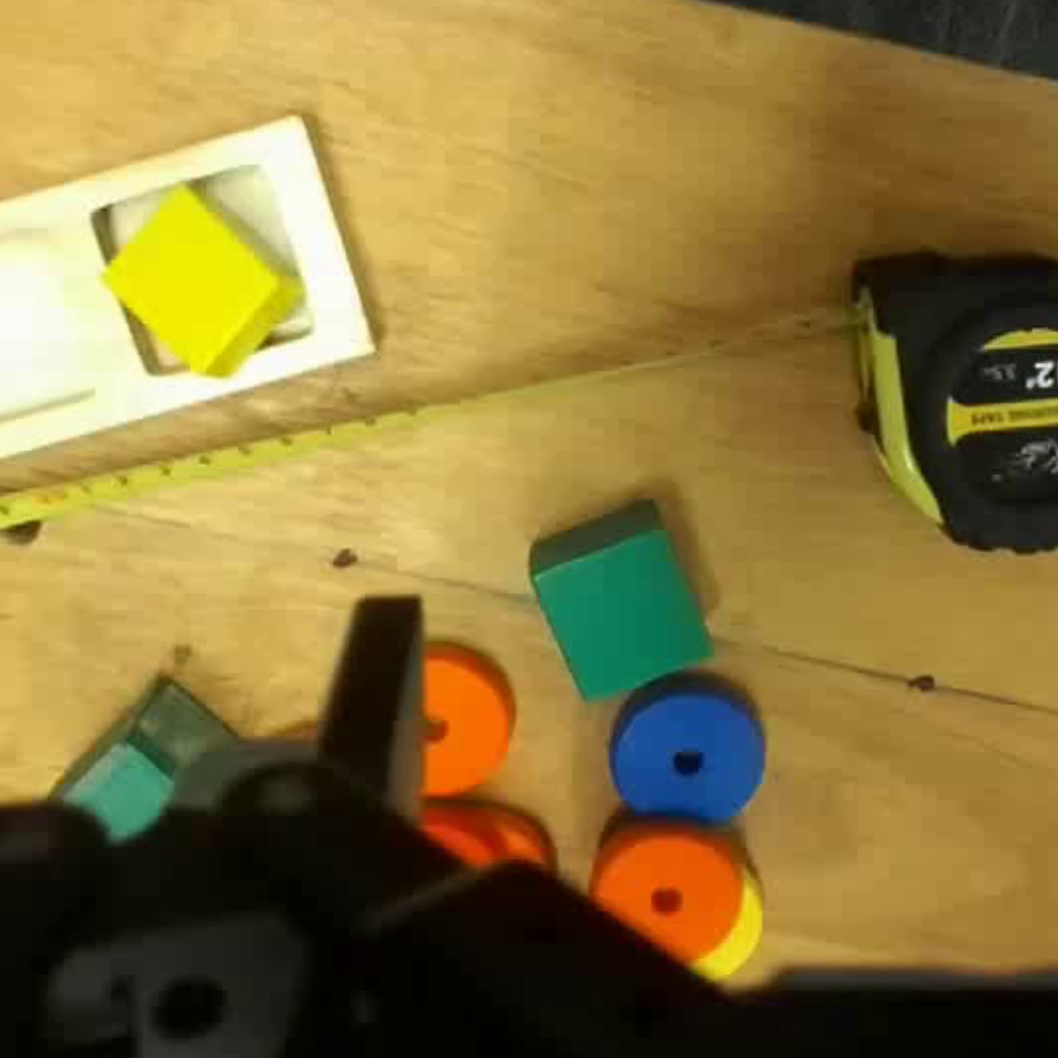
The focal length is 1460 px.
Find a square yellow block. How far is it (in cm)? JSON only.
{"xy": [199, 288], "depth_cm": 30.7}
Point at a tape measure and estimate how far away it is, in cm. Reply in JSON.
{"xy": [1021, 394], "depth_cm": 30.0}
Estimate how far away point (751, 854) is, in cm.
36.8
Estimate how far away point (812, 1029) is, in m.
0.085
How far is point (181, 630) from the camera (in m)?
0.353
